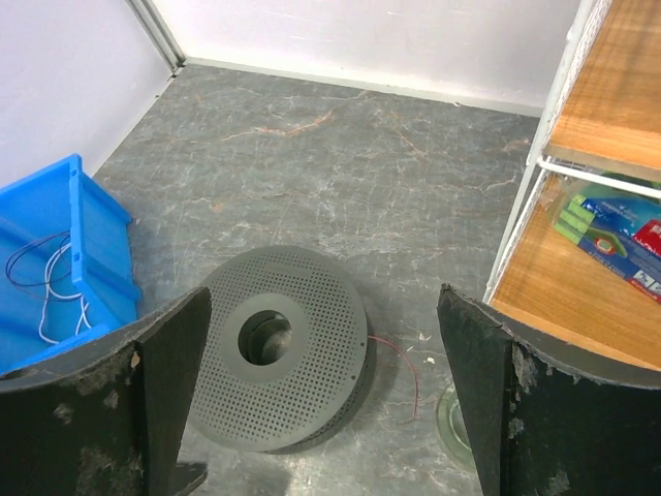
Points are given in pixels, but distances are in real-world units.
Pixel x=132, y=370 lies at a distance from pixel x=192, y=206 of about 52.1 centimetres.
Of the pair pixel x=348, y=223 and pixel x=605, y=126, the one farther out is pixel x=348, y=223.
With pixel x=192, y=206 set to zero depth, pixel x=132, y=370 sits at -49.1 centimetres.
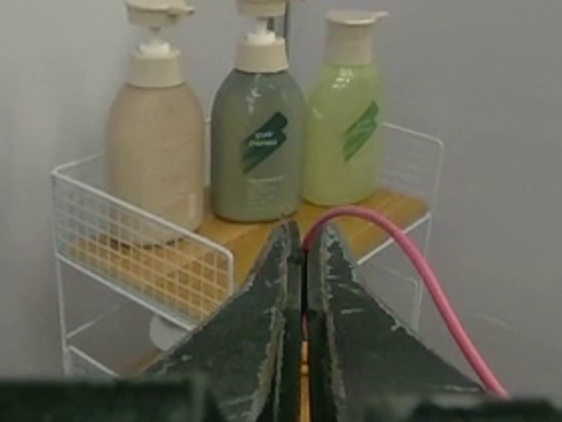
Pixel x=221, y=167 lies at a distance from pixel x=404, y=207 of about 18.9 centimetres.
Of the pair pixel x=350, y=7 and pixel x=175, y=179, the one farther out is pixel x=350, y=7.
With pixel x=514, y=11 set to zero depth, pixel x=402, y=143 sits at 14.8 centimetres.
